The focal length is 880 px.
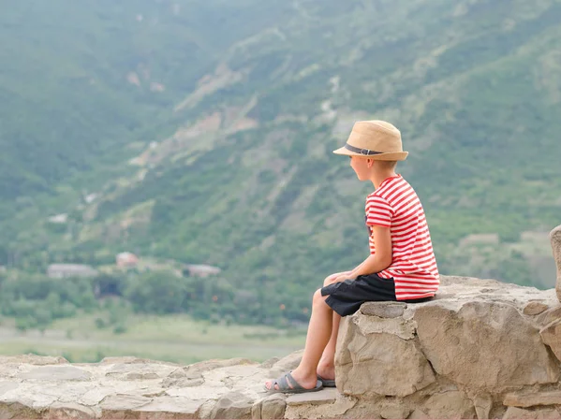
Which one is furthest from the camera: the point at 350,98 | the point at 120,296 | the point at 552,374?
the point at 350,98

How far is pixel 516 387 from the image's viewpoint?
3996 millimetres

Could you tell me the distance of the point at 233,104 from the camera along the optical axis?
52.0 metres

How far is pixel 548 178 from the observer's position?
38.1 meters

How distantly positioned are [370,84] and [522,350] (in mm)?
43714

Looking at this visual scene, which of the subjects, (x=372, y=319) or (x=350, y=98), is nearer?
(x=372, y=319)

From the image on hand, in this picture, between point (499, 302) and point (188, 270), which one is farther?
point (188, 270)

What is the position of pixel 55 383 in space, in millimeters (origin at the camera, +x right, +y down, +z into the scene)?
(-1240, 961, 4856)

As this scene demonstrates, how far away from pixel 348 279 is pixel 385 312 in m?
0.23

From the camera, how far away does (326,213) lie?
36655 mm

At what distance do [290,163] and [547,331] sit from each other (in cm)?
3792

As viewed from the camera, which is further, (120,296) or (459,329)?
(120,296)

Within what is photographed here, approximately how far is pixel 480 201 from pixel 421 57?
43.1 feet

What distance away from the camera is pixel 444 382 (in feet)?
13.4

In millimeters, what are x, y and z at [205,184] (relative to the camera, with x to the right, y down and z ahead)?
(-3703, -1250, 43502)

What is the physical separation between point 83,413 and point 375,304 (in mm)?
1564

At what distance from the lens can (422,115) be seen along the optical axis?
134ft

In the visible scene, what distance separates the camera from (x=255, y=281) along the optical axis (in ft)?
116

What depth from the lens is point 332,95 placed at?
46.7 m

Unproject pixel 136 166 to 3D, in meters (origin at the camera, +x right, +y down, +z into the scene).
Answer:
(-7.77, -2.37, 47.44)

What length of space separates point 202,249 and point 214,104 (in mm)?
15793

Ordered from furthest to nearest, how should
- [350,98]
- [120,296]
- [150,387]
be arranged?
[350,98] > [120,296] > [150,387]

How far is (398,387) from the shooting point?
4074mm
